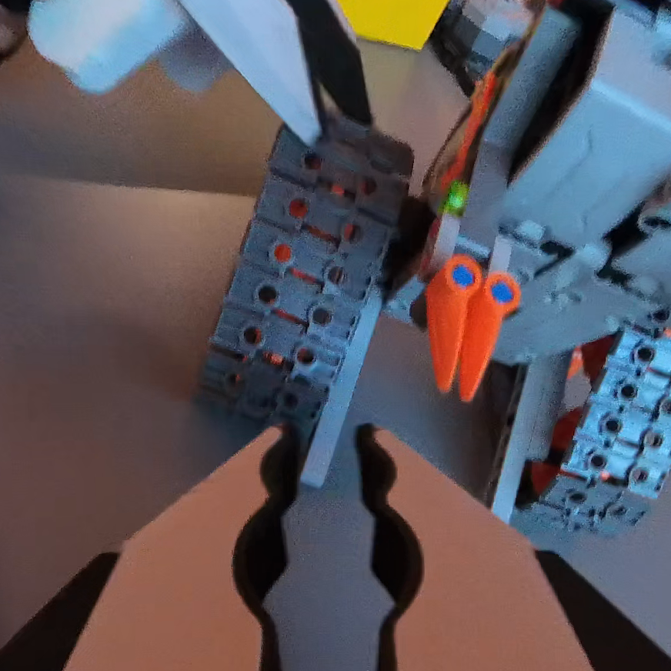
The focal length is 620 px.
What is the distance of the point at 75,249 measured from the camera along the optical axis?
9.39 inches

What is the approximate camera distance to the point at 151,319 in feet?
0.748

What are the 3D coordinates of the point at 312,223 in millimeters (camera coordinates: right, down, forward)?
(-6, -26, 181)

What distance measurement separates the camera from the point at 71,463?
0.584 feet

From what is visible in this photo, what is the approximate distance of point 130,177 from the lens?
27.8 cm

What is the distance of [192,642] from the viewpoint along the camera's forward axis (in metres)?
0.072

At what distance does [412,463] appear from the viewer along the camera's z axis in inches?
4.51

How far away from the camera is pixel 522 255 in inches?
5.70

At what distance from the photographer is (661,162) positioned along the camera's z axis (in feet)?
0.397

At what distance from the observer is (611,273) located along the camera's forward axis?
147 mm
